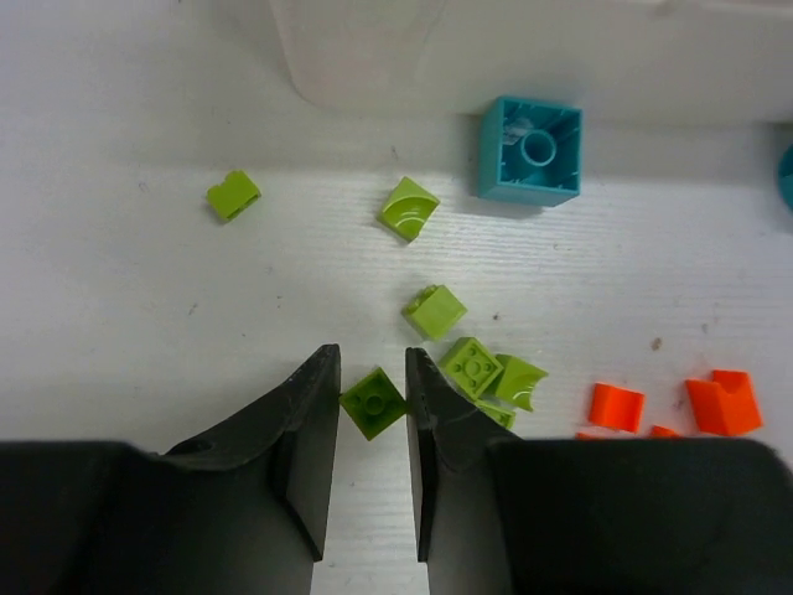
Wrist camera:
Of the two, the lime green brick @ column 513, row 387 and the lime green lego @ column 373, row 402, the farther is the lime green brick.
To fit around the lime green lego @ column 373, row 402, the fingers should spread 1.6cm.
The distance separating the lime green brick @ column 513, row 387 and the lime green lego @ column 373, row 402 is roughly 5.6cm.
